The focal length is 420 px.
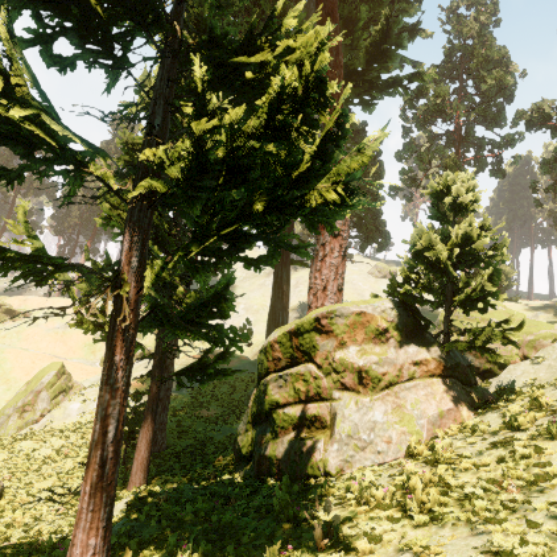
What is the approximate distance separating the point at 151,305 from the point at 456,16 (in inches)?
1823

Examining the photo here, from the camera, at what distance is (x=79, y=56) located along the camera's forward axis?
28.2ft

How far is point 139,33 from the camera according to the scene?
8.60 meters

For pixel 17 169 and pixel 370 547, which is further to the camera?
pixel 17 169

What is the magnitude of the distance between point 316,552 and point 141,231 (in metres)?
6.44

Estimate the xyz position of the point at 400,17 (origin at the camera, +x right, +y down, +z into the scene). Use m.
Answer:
(8.13, -17.36, 25.72)

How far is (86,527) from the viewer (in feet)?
25.7

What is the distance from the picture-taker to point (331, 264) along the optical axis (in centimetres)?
1845

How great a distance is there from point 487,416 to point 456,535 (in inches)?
247

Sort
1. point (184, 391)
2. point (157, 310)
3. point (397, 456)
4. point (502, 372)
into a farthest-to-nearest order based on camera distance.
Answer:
point (184, 391), point (502, 372), point (397, 456), point (157, 310)

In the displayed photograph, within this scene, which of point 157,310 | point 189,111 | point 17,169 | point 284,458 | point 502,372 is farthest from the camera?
point 502,372

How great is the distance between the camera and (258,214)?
6.87 m

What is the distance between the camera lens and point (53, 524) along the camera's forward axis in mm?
16656

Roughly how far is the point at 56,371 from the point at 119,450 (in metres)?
30.7

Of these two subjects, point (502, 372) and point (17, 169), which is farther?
point (502, 372)

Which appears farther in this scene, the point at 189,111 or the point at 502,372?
the point at 502,372

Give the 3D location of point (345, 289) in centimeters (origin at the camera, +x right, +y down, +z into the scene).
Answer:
(1281, 189, 7873)

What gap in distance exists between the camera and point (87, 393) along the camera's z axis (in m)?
34.8

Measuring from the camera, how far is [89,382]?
44.2m

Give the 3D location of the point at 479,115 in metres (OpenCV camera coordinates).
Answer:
(19.98, -16.14, 38.36)

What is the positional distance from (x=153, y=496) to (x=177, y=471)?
218 inches

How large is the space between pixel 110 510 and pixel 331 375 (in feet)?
25.0

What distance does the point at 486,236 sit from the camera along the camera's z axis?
13.9 m
